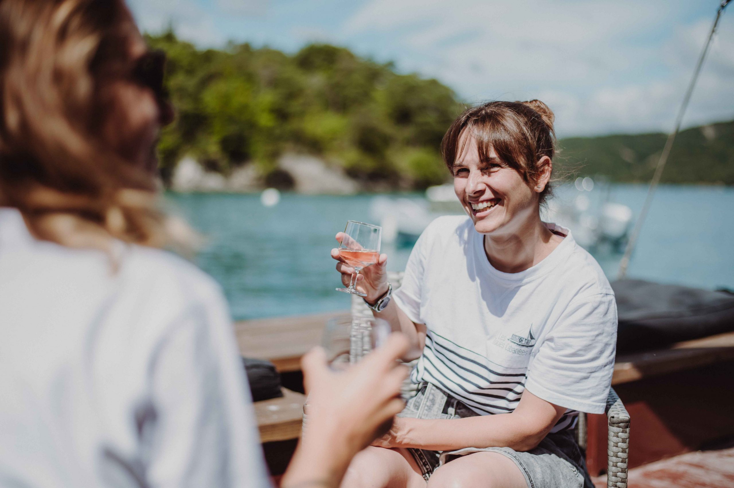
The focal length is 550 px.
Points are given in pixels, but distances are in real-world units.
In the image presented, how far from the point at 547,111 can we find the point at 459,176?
0.42 m

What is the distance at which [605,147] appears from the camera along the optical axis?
5.80 meters

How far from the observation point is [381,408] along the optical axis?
2.78 ft

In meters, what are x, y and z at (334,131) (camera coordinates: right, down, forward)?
(-3.88, -13.26, 64.62)

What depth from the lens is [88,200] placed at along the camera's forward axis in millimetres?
686

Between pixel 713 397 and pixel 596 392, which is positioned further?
pixel 713 397

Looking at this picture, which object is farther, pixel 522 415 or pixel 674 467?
pixel 674 467

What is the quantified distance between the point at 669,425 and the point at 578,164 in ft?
5.74

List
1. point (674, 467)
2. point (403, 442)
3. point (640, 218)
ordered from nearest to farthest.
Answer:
point (403, 442), point (674, 467), point (640, 218)

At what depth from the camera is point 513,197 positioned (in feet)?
6.17

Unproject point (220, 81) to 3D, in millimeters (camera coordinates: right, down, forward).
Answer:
(-17769, -19732, 66188)

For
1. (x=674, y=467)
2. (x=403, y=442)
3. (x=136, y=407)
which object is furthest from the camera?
(x=674, y=467)

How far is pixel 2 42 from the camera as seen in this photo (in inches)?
25.8

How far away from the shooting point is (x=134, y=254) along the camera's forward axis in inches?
26.5

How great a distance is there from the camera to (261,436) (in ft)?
7.77

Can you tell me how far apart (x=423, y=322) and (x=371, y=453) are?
2.18 feet

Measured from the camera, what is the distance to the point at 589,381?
168 cm

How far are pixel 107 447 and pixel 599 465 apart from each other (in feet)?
9.14

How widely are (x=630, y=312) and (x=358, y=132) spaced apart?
206 ft

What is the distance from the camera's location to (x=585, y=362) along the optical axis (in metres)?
1.68

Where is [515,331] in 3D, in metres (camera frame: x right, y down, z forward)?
(0.49, 0.29, 1.82)

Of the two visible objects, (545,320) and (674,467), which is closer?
(545,320)

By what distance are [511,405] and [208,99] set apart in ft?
217
